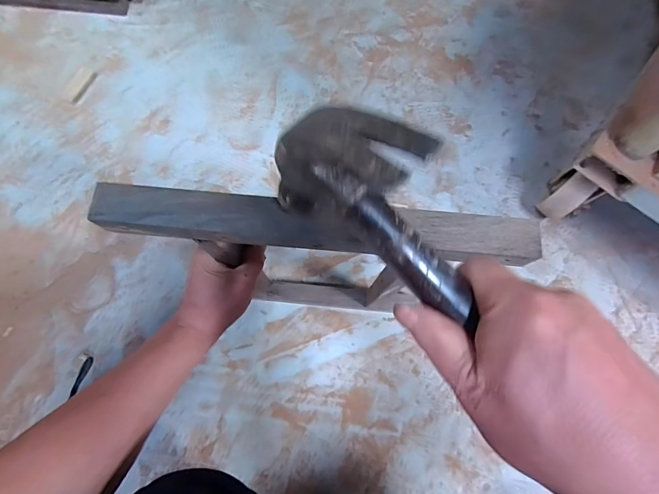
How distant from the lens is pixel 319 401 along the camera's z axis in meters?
0.601

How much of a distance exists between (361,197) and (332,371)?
0.482 m

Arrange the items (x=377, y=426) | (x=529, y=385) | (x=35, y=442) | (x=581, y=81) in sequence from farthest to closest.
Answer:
(x=581, y=81) > (x=377, y=426) > (x=35, y=442) > (x=529, y=385)

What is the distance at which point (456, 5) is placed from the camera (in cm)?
85.0

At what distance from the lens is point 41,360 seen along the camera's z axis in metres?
0.600

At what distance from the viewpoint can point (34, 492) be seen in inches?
9.74

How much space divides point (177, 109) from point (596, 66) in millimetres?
920

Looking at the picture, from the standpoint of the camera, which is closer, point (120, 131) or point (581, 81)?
point (120, 131)

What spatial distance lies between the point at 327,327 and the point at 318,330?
1.7 cm

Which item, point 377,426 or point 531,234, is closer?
point 531,234

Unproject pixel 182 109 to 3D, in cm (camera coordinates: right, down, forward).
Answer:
(-28.9, -26.9, 73.9)

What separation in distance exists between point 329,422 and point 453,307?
479 mm

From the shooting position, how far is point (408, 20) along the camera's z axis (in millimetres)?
834

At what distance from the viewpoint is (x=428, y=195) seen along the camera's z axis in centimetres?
71.0

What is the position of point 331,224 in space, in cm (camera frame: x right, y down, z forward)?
(0.1, -1.6, 26.2)

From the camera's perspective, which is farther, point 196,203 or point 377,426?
point 377,426

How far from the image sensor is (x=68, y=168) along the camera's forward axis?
690 millimetres

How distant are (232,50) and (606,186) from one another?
0.709 metres

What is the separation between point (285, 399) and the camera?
600 mm

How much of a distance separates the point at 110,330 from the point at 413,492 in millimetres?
540

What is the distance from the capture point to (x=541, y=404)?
147 mm

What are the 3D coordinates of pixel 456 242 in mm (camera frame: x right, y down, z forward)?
(93, -3, 274)

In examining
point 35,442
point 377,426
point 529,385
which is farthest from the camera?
point 377,426
